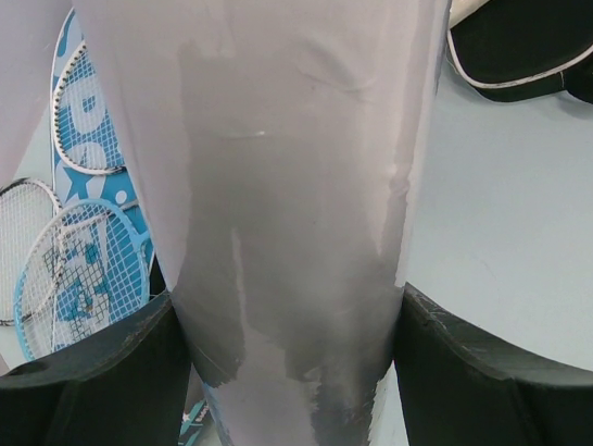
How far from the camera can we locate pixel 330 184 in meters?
0.078

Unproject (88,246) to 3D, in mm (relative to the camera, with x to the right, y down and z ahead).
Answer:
(-249, 28, 508)

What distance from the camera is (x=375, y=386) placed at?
0.129 metres

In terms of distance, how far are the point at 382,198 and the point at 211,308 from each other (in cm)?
4.7

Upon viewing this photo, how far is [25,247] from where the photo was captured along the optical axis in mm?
579

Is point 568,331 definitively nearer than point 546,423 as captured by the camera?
No

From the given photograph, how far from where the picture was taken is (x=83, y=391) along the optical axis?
0.065m

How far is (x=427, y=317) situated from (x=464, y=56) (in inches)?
11.13

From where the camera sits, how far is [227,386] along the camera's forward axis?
0.119 m

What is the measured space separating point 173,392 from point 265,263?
0.049m

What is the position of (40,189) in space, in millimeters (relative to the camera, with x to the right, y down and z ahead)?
(-344, -44, 571)

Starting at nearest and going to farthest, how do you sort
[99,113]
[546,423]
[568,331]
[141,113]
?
[546,423] → [141,113] → [568,331] → [99,113]

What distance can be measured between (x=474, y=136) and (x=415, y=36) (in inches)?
11.33

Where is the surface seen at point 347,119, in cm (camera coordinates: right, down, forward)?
(0.8, -1.7, 7.2)

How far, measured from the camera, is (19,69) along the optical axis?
0.578 metres

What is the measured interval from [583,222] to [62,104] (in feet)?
1.971

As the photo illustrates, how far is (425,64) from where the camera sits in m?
0.075

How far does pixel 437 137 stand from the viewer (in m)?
0.343

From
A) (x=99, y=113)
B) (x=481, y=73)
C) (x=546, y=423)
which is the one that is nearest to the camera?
(x=546, y=423)

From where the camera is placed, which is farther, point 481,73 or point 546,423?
point 481,73

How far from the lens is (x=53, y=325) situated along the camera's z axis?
0.524m

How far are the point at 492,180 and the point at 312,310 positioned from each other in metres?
0.270
